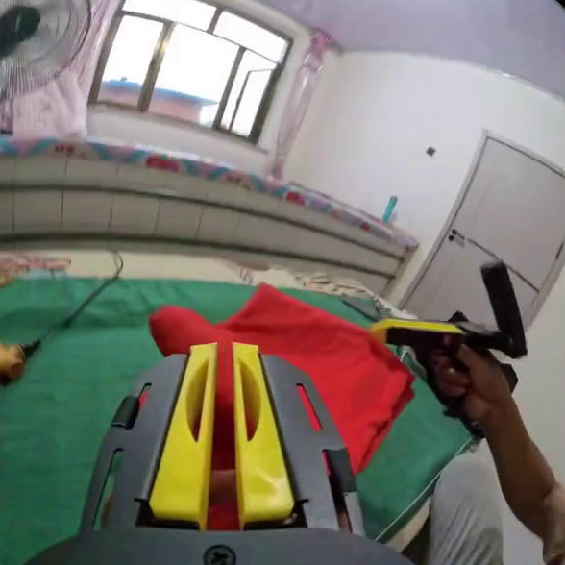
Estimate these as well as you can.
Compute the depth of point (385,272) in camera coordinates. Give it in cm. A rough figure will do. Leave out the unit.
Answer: 272
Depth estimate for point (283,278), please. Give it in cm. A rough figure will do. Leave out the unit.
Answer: 113
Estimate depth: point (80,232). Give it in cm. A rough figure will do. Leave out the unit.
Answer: 103
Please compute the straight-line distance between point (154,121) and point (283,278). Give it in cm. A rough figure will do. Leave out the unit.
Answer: 268
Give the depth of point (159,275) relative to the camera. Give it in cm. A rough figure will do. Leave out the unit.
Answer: 76
